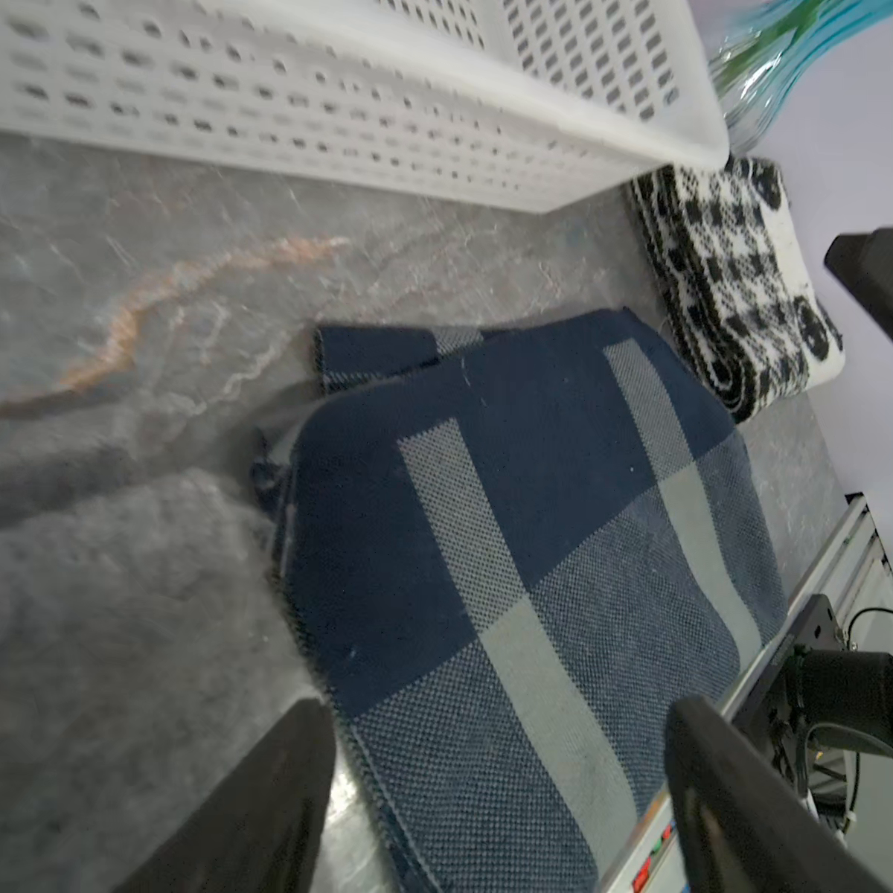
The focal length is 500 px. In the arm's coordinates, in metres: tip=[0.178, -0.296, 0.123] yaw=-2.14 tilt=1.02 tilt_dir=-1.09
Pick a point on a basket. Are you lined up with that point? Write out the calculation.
Basket: at (508, 103)
Spot straight below the gripper: (292, 688)
Offset right in the image ≈ 0.009 m
Offset up in the image ≈ 0.164 m
Image right, in the arm's axes = (cos(yaw), sin(yaw)) = (cos(-2.14), sin(-2.14)) = (-0.539, -0.842)
Image up, in the arm's axes = (-sin(yaw), cos(yaw)) = (0.842, -0.539)
Move = offset right * image right + offset up * image up = 0.009 * (-0.539, -0.842) + 0.164 * (0.842, -0.539) = (0.133, -0.096) m
New position = tip + move = (0.178, -0.296) + (0.133, -0.096) = (0.311, -0.392) m
Length of the move = sqrt(0.133^2 + (-0.096)^2) = 0.164 m
Lined up (within 0.02 m)? 0.164 >= 0.02, so no
